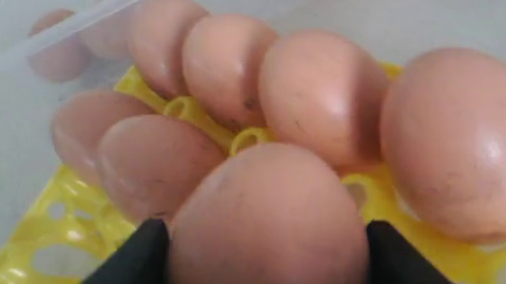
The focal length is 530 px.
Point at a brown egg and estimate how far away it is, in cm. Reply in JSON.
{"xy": [267, 262], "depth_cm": 8.9}
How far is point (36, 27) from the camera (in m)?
0.354
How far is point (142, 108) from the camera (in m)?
0.224
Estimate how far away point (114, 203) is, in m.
0.198
